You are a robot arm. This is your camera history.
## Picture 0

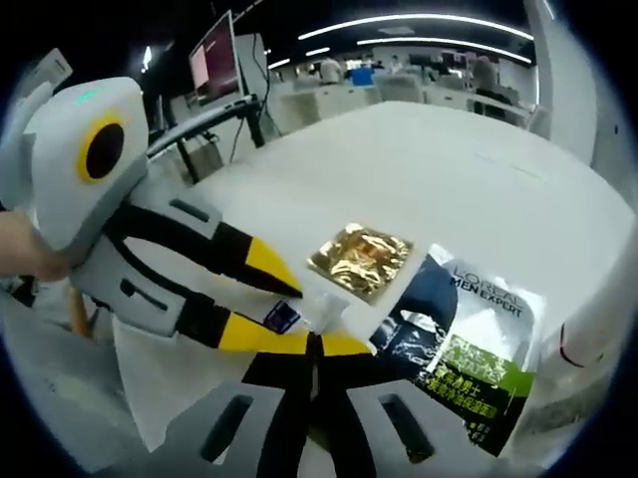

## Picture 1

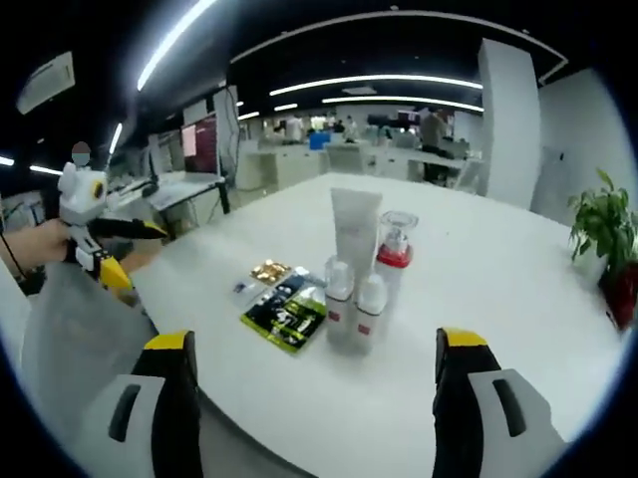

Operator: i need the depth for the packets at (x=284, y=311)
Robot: roughly 31.9 centimeters
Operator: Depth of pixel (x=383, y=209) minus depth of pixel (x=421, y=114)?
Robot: roughly -304.5 centimeters
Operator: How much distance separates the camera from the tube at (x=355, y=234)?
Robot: roughly 24.3 centimeters
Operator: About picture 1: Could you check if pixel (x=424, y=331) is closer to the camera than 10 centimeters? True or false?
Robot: false
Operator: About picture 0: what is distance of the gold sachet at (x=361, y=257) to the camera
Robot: roughly 16.6 centimeters
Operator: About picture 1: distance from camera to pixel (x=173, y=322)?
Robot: roughly 29.2 centimeters
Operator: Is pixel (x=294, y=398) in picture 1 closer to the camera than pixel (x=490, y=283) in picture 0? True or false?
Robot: false
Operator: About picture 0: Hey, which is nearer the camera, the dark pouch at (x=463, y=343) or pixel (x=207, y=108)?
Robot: the dark pouch at (x=463, y=343)
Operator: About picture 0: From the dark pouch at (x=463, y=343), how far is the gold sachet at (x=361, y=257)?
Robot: roughly 10.2 centimeters
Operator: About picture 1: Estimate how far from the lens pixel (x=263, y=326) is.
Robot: roughly 29.2 centimeters
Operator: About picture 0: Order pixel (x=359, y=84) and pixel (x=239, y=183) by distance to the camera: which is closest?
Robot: pixel (x=239, y=183)
